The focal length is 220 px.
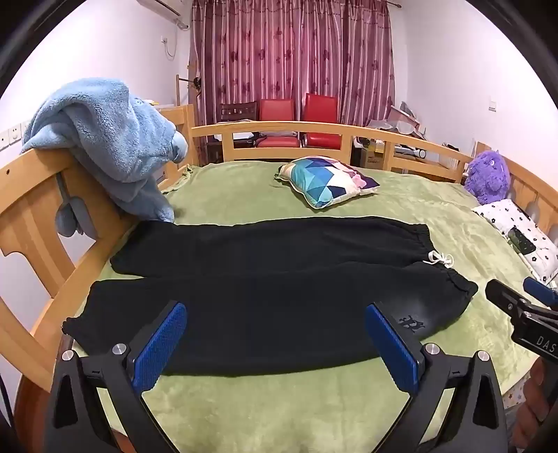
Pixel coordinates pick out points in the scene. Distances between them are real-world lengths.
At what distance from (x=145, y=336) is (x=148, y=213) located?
635 mm

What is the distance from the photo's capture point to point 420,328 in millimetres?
315

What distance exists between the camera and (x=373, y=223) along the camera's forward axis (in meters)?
0.590

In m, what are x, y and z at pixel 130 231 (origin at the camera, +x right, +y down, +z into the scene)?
(-0.472, -0.034, 0.586)

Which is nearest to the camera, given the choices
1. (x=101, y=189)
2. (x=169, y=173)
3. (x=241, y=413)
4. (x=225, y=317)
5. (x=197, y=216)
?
(x=241, y=413)

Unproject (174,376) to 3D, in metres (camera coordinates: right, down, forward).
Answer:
(-0.161, 0.214, 0.267)

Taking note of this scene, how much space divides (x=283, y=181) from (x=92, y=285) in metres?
0.818

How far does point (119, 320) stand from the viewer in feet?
1.082

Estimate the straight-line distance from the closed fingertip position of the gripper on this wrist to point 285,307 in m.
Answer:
0.253

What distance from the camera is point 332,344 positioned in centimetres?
30.7

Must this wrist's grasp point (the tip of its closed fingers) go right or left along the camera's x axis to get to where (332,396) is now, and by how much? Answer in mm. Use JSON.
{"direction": "right", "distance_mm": 85}

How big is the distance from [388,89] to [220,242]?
2.644m

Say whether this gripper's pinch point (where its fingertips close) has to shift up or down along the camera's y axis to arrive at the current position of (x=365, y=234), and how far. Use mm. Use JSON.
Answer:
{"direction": "up", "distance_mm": 58}

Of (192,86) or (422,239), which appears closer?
(422,239)

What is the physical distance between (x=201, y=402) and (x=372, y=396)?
0.257m

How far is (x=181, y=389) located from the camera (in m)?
0.250

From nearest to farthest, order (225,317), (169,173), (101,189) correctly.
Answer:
(225,317)
(101,189)
(169,173)

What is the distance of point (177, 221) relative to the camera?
664 mm

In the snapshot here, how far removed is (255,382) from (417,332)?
299mm

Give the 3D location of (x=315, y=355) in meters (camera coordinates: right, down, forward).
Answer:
(0.063, 0.176, 0.296)

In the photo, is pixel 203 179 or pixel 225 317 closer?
pixel 225 317

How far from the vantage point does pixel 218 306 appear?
14.89 inches

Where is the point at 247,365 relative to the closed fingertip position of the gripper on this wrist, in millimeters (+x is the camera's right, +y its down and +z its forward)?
(-43, 153, 157)

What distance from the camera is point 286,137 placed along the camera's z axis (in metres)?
1.772

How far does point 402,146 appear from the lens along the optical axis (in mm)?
1793

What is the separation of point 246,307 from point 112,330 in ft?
0.928

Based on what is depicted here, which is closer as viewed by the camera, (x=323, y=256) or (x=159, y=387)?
(x=159, y=387)
